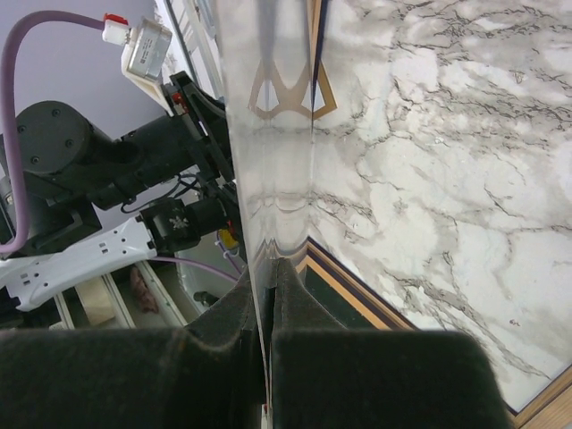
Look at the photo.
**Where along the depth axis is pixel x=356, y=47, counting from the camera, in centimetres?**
30.6 cm

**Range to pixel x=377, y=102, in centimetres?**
30.9 cm

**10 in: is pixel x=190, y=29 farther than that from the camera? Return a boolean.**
true

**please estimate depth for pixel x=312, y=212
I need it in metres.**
0.442 m

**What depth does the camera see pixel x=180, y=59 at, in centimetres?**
57.8 cm

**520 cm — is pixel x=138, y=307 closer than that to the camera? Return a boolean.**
true

